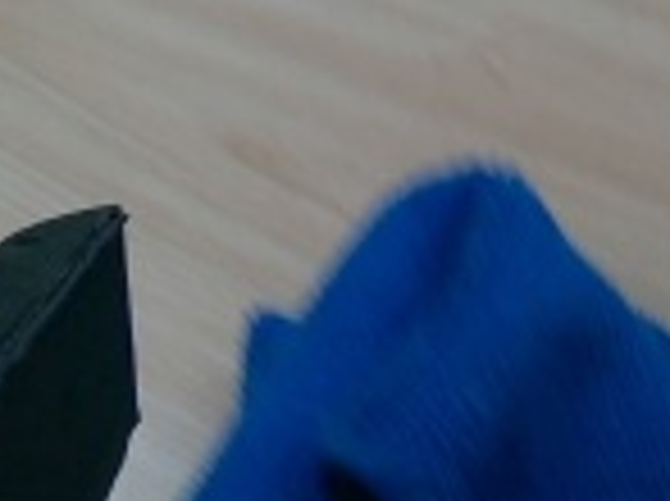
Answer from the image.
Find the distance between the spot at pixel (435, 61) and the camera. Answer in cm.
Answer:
around 26.5 cm
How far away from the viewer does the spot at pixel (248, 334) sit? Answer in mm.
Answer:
around 208 mm
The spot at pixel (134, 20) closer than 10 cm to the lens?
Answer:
no
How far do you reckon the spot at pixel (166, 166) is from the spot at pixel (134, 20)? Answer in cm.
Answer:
around 5.5 cm
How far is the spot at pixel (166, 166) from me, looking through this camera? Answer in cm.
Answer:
around 23.9 cm
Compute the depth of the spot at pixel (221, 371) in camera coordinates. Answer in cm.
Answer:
around 20.5 cm
